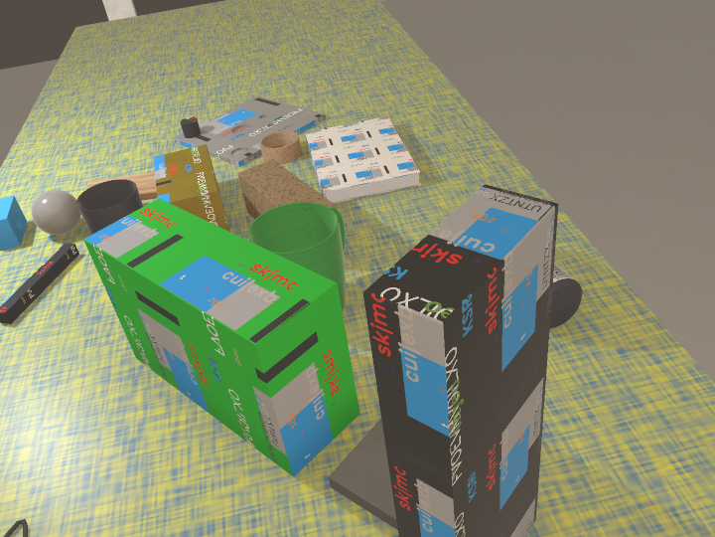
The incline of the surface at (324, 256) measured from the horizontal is 90 degrees.
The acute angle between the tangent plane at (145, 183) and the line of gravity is 90 degrees.
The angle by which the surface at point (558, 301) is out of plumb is 0 degrees.
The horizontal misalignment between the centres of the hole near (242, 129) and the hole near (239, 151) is 78 mm.
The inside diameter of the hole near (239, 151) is 27 mm.
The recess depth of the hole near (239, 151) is 3 mm.
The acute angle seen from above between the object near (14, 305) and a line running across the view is 75 degrees.
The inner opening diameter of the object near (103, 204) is 72 mm.
